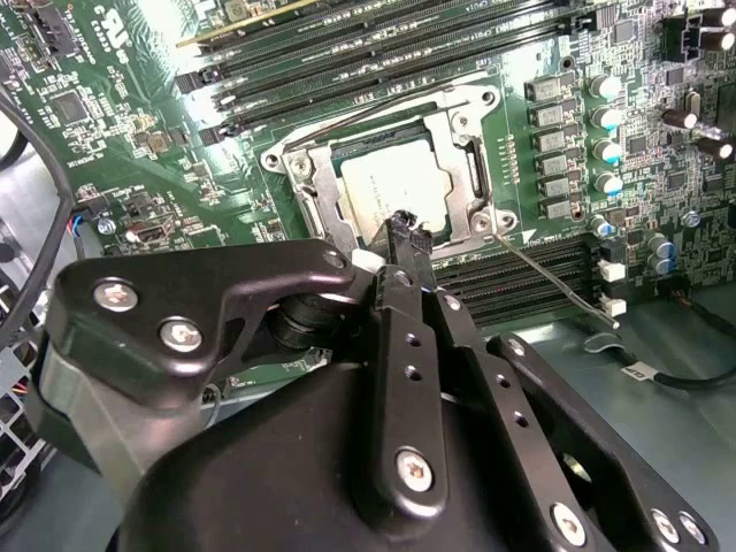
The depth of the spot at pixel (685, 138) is 0.190 m.
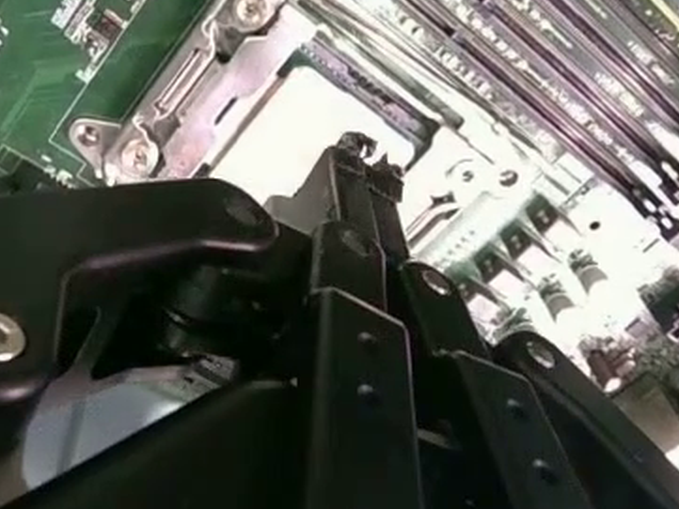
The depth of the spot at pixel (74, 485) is 0.066 m.
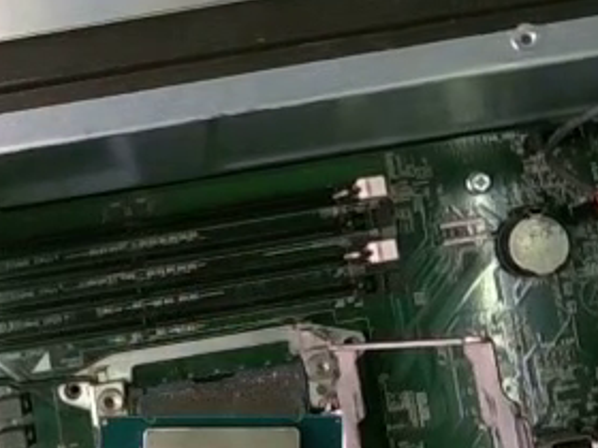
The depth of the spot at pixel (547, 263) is 0.293 m.
